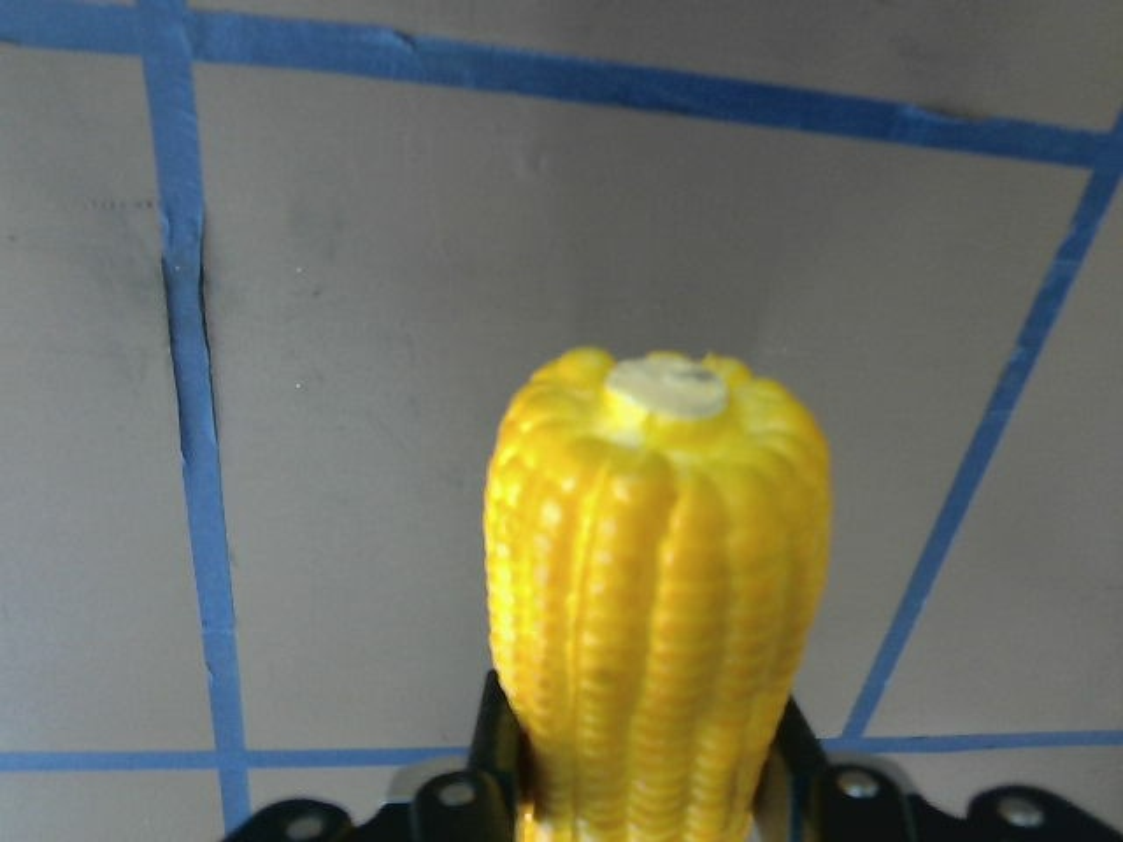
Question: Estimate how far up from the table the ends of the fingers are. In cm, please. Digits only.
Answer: 9.6

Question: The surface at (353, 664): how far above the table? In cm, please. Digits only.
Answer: 0.0

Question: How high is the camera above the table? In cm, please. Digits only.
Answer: 20.3

